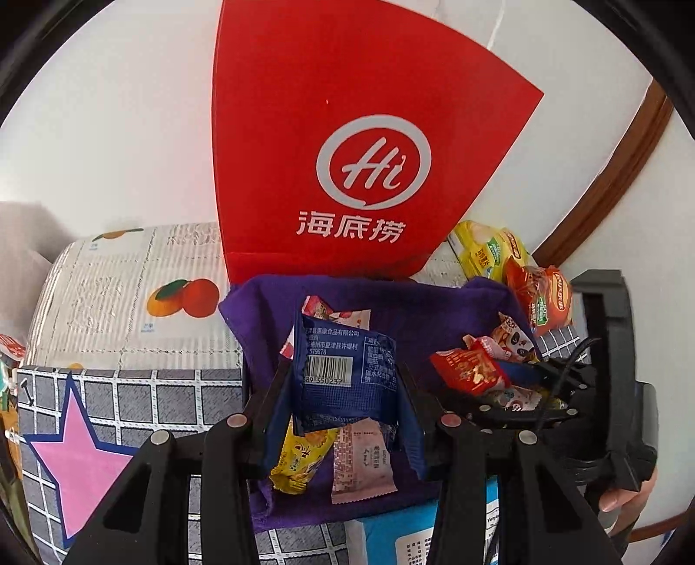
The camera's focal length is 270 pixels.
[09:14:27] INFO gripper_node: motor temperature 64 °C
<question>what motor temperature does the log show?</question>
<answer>the log shows a motor temperature of 64 °C.</answer>
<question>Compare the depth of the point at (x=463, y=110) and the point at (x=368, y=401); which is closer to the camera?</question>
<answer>point at (x=368, y=401)</answer>
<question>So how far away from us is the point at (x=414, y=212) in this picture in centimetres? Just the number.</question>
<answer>22.0</answer>
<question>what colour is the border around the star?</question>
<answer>dark blue</answer>
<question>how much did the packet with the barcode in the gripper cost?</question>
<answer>i can't tell what it cost from the photo.</answer>
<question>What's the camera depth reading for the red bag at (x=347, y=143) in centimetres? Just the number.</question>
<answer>15.3</answer>
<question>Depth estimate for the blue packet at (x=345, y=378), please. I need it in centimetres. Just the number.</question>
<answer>10.2</answer>
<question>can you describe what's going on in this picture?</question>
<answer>a black gripper is holding a small packet over a purple cloth-like surface with other snack packets around it. a big red piece with a round hi logo and chinese characters stands behind, next to a white box with orange fruit printed on it. there's also a pink star on a grey checked surface and part of a hand at the right edge.</answer>
